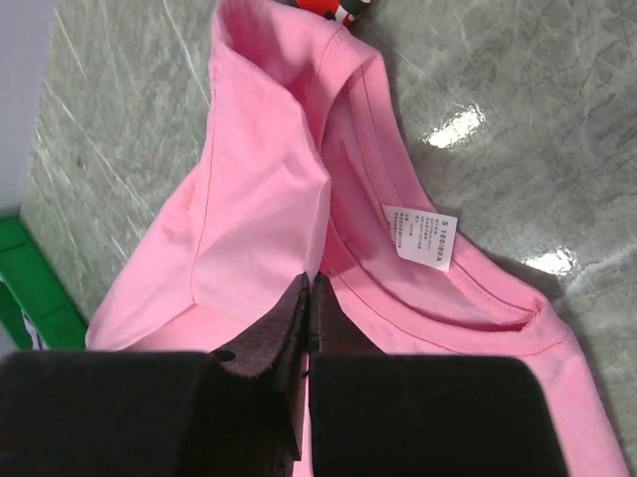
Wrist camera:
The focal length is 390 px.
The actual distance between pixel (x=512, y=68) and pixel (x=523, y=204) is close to 6 cm.
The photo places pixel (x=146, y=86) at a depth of 31 cm.
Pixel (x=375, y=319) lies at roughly 25 cm from the camera.
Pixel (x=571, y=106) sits 16 cm from the camera.
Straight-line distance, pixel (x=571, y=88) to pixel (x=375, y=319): 16 cm.
